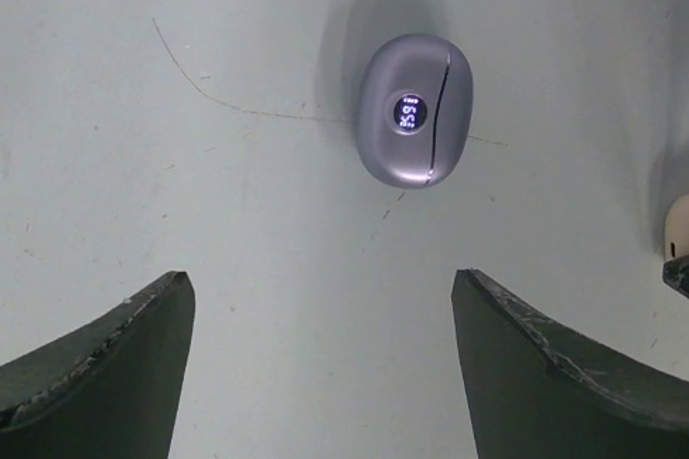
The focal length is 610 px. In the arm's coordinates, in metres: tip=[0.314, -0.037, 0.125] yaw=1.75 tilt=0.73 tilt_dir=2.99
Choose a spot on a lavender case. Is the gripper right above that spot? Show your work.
Lavender case: pixel (416, 126)
Where the gripper would land: (249, 205)
Offset right in the image ≈ 0.064 m
Offset up in the image ≈ 0.033 m
Image right, in the arm's axes = (cos(yaw), sin(yaw)) = (cos(1.75), sin(1.75)) = (-0.178, 0.984)
Image up, in the arm's axes = (-sin(yaw), cos(yaw)) = (-0.984, -0.178)
Move = offset right × image right + offset up × image up = 0.064 × (-0.178, 0.984) + 0.033 × (-0.984, -0.178) = (-0.044, 0.057) m
New position = tip + move = (0.314, -0.037) + (-0.044, 0.057) = (0.270, 0.020) m
Length of the move = √((-0.044)² + 0.057²) = 0.072 m
Lined up (within 0.02 m)? 0.072 ≥ 0.02, so no
